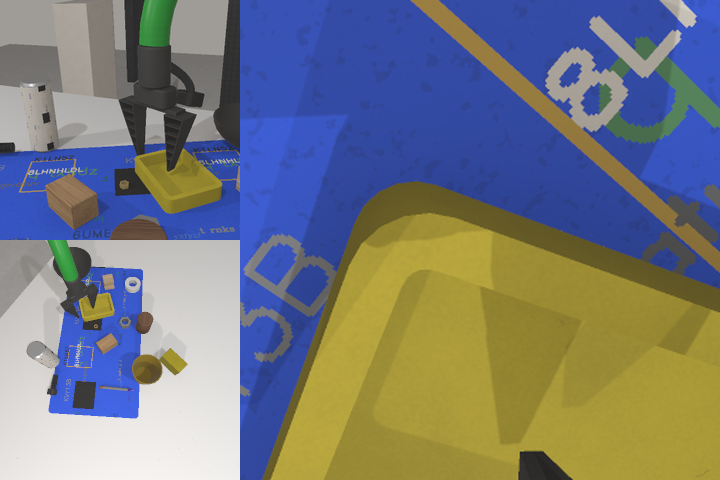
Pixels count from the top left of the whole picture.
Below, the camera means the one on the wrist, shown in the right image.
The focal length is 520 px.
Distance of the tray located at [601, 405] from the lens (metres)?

0.109

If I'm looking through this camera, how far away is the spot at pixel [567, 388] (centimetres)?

10.7

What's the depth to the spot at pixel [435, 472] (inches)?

4.2

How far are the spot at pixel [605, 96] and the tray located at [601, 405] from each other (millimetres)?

60

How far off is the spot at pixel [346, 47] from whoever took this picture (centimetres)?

8.3

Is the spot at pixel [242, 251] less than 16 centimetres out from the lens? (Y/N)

Y

